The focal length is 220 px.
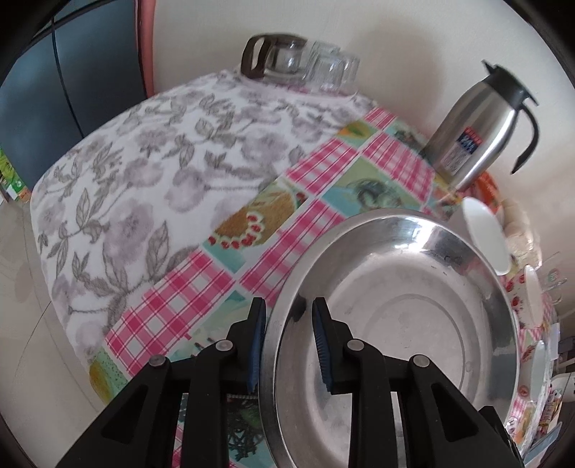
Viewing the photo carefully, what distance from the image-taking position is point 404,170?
299 mm

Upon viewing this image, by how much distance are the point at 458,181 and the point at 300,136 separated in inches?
12.00

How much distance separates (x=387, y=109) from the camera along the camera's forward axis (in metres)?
0.432

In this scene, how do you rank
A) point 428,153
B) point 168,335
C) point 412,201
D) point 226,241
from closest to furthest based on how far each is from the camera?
point 168,335
point 226,241
point 412,201
point 428,153

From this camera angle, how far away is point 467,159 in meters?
0.267

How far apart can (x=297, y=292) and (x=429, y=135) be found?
54.6 cm

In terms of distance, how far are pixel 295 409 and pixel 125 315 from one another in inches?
5.87

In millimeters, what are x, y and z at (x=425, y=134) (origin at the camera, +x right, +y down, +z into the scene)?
(336, -274, 406)

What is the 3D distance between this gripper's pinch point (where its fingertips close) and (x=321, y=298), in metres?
0.025

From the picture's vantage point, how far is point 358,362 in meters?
0.069

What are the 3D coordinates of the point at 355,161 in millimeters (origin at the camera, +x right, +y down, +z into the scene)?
(97, -120, 283)

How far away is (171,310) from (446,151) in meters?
0.464

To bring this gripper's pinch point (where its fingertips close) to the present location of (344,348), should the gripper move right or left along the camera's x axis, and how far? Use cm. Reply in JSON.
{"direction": "right", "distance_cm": 2.2}

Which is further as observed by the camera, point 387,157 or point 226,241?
point 387,157

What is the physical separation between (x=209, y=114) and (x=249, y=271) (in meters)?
0.262

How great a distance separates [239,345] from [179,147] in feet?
0.867

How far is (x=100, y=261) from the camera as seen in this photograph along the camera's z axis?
16.2 centimetres

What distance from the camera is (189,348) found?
5.71 inches

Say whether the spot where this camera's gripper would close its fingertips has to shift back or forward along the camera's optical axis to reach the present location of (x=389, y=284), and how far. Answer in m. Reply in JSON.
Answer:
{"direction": "forward", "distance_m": 0.021}

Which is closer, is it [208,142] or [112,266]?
[112,266]

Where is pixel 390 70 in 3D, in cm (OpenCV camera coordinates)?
(24.8, -42.4, 35.7)

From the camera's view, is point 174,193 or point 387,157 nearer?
point 174,193

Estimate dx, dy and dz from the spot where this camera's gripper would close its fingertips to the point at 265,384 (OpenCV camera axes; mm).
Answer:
(-9, 26, -47)

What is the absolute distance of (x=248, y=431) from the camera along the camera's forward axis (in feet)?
0.395

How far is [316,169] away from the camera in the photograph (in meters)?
0.259

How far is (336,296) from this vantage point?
14.3 cm

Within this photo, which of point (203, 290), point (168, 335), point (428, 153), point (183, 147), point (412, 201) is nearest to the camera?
point (168, 335)
